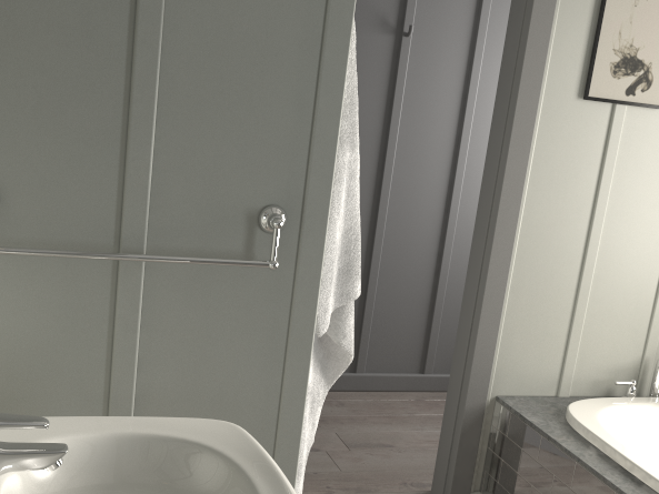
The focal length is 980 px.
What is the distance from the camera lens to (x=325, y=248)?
2.02 meters

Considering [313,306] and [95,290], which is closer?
[95,290]

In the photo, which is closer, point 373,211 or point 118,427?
point 118,427

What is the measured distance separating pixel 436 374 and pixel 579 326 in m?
1.46

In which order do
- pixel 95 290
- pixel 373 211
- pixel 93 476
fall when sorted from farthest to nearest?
pixel 373 211 → pixel 95 290 → pixel 93 476

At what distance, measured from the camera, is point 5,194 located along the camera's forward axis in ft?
5.91

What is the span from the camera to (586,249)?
11.3 feet

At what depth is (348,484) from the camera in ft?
12.0

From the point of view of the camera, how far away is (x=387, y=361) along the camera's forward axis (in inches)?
188

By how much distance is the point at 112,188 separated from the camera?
1860mm

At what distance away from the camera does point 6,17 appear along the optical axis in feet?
5.71

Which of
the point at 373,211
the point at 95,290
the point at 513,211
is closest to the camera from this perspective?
the point at 95,290

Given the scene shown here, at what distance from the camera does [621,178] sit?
3.43m

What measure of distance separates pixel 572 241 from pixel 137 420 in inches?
83.2

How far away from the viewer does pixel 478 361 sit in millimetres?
3377

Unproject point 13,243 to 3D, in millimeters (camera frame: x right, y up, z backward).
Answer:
(-583, 5, -1824)

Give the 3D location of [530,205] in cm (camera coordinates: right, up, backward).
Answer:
(68, 14, -333)

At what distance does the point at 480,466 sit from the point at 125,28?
89.2 inches

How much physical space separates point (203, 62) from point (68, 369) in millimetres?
645

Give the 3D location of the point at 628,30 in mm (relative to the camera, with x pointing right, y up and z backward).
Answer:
(984, 709, -3287)

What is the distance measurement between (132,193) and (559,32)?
1.86m

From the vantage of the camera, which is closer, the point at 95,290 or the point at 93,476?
the point at 93,476

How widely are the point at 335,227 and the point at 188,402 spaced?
48 centimetres
